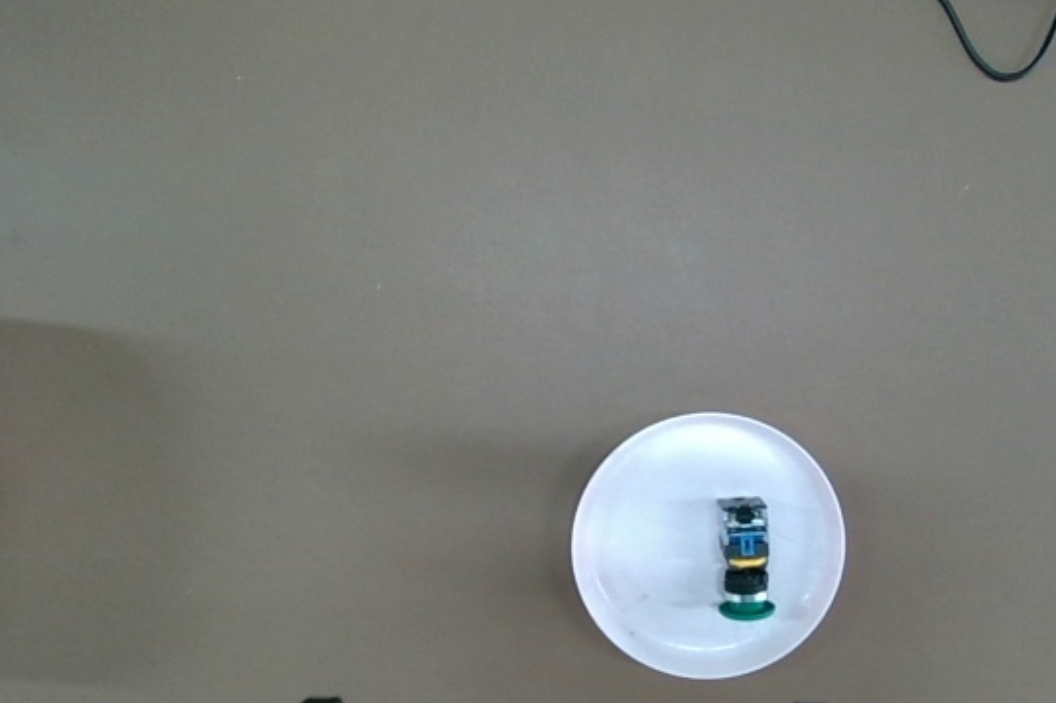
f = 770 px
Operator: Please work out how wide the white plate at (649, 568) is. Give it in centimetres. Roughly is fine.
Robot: Something like 18 centimetres.
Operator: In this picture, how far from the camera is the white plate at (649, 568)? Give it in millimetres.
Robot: It's about 531 millimetres away.
